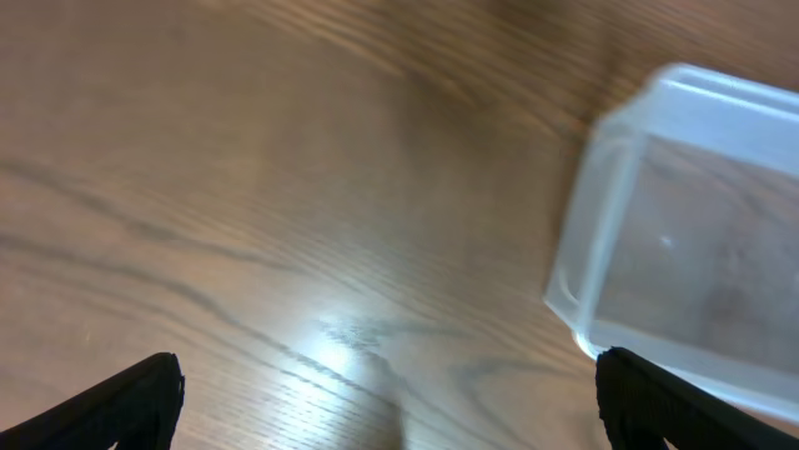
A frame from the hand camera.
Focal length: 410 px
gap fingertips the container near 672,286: 0.334m
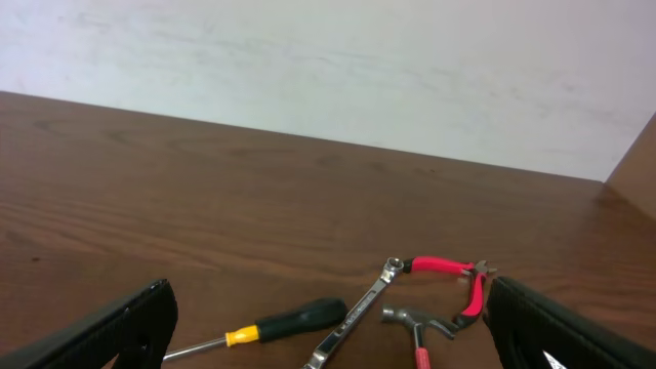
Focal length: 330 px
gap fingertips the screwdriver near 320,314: 0.192m
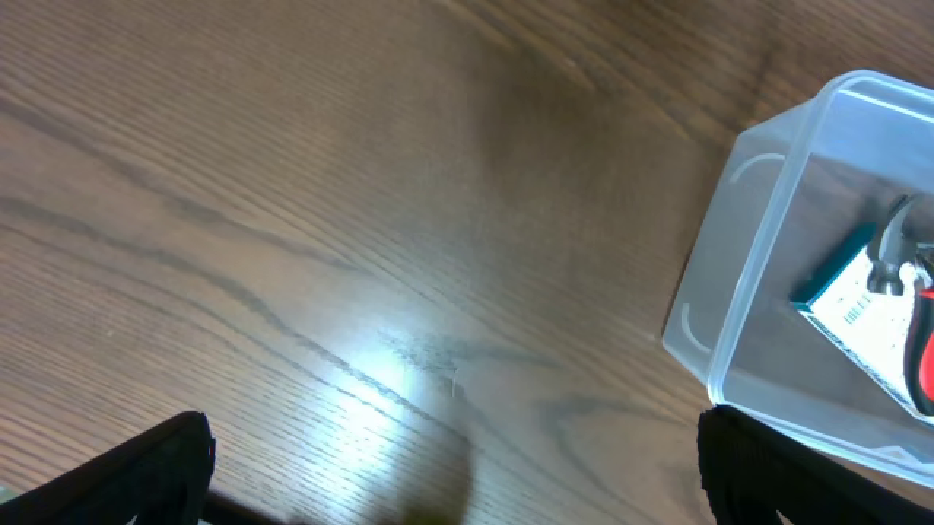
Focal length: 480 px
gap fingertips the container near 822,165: 0.350m
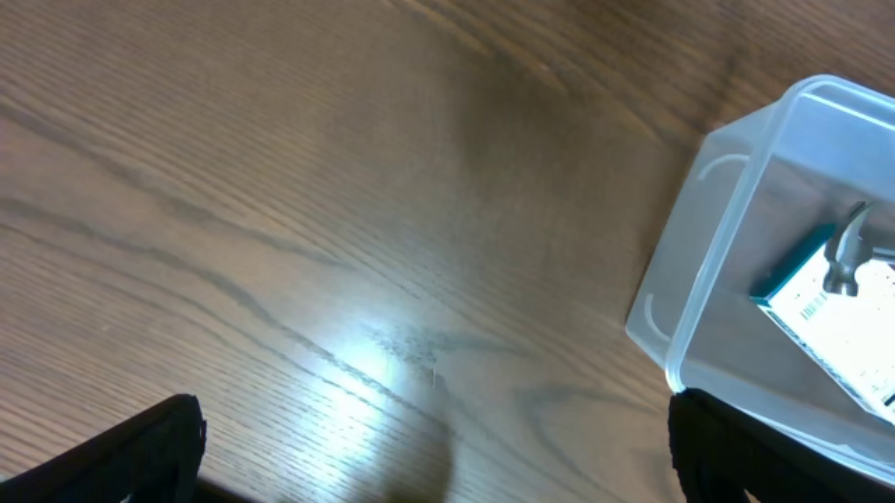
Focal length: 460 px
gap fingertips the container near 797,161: 0.356m
